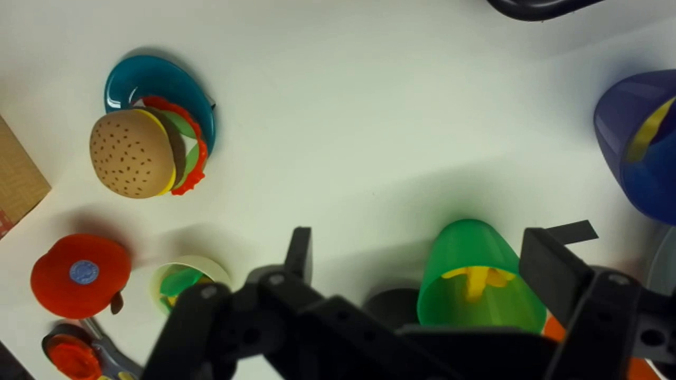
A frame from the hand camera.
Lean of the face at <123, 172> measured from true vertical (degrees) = 88
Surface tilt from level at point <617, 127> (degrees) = 82
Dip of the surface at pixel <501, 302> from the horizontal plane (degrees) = 74
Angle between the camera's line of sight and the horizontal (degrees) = 62
